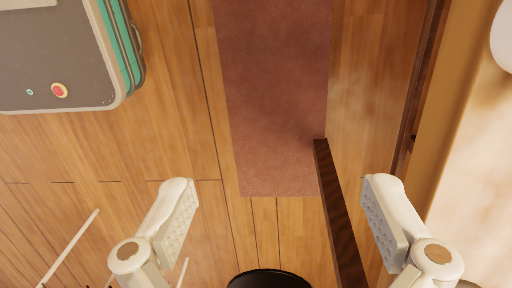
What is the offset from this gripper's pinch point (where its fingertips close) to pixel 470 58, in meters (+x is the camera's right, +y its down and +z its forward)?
(0.128, -0.073, 0.057)

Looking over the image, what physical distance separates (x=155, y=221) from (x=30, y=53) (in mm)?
967

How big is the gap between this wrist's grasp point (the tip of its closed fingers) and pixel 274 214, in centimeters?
137.7

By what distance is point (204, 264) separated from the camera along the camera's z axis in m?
1.727

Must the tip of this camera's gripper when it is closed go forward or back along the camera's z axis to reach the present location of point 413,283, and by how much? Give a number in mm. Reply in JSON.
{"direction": "back", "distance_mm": 47}

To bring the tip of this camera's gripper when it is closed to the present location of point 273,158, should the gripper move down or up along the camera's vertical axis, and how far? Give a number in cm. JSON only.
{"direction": "down", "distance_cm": 4.6}

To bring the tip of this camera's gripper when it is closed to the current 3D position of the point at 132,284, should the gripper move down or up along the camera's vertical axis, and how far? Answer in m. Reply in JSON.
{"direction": "down", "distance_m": 0.022}

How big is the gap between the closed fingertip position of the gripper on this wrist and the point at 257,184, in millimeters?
1227

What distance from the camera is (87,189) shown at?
144.8 cm

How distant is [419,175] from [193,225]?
144.8cm

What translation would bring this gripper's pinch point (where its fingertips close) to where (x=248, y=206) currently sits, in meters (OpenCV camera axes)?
(-0.048, 0.305, 1.311)

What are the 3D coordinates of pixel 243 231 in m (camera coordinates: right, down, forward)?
(-0.070, 0.487, 1.536)

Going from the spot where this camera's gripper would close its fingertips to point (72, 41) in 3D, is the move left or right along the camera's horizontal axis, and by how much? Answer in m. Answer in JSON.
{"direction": "left", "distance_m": 0.516}

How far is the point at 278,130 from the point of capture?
116.4cm

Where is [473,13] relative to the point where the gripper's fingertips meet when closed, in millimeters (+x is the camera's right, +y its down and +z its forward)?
(127, -100, 53)

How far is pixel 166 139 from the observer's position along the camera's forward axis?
1242 mm

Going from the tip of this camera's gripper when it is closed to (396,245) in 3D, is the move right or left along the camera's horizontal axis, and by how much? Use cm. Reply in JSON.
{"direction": "right", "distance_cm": 3.3}

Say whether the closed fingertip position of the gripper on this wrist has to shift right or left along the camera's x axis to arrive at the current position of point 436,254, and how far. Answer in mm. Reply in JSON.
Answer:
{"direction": "right", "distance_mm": 41}

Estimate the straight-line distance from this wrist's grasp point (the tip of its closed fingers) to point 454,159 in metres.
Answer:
0.164

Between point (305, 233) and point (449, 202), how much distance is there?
1.359 metres
